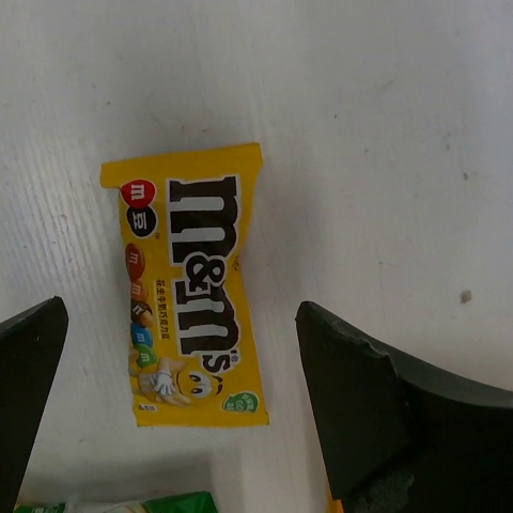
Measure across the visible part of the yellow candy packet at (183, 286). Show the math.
Physical size ≈ 12.4 cm
Edge pixels: (180, 152), (187, 425)
Apparent size = sqrt((187 - 180)^2 + (425 - 152)^2) = 273 px
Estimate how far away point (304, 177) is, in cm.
17.6
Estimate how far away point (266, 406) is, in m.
0.205
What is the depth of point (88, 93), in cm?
16.7
